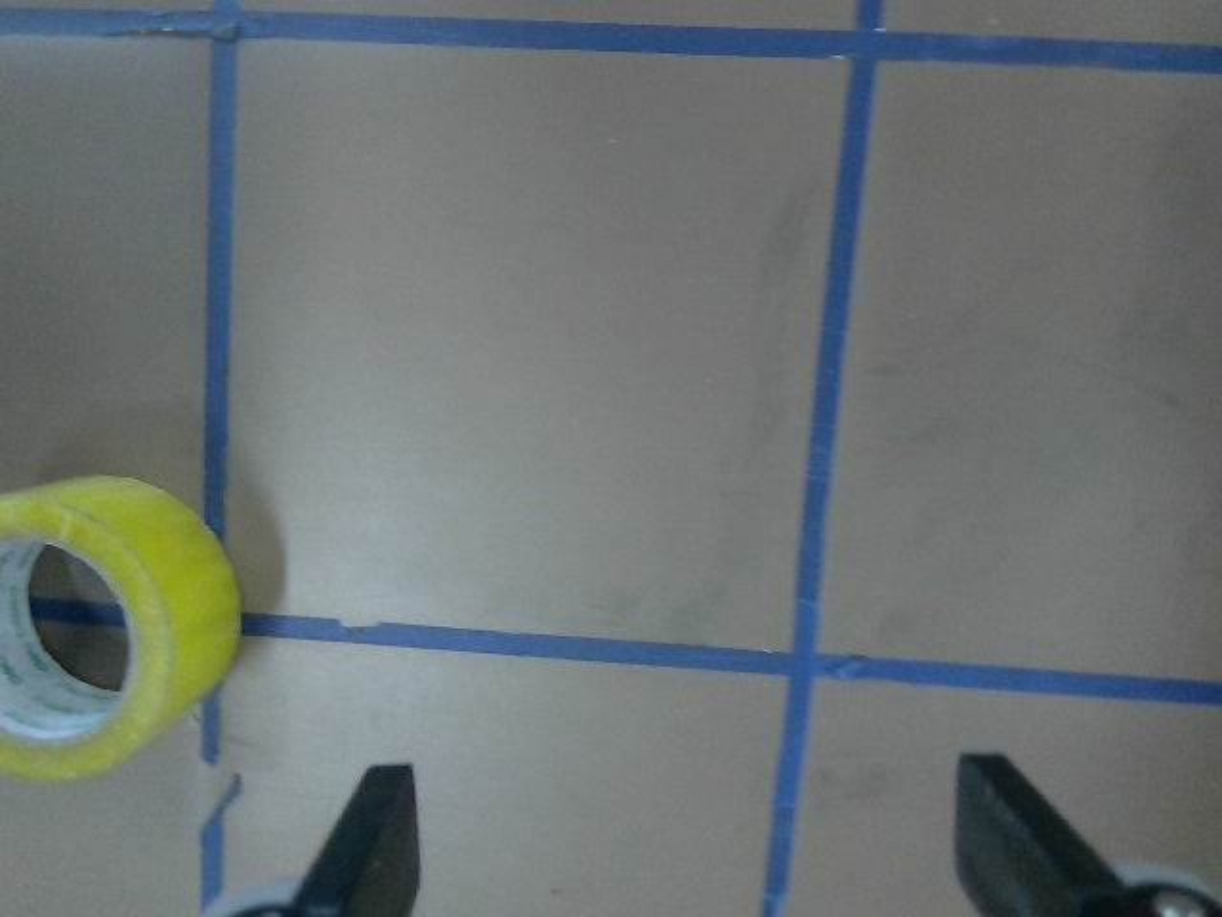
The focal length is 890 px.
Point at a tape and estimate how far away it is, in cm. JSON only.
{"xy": [65, 726], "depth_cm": 35.1}
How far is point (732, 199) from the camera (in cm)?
33.6
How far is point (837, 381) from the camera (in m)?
0.344
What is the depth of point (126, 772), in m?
0.388
